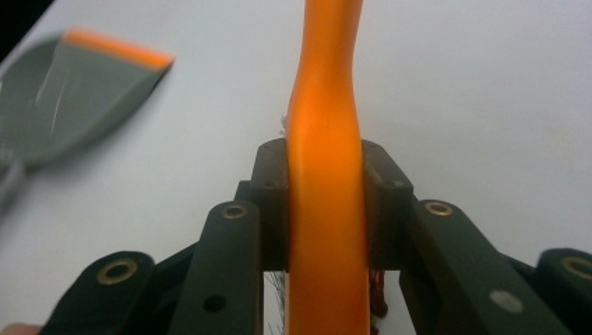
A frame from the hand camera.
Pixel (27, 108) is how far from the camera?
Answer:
31.3 centimeters.
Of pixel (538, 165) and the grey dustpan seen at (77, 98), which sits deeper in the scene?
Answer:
The grey dustpan seen at (77, 98).
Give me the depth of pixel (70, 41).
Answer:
33.5 centimeters.
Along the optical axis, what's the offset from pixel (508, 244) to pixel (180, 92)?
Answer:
11.0 centimeters.
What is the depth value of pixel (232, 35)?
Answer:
27.3 centimeters.
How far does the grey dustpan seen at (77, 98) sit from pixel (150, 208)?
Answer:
16.2 centimeters.
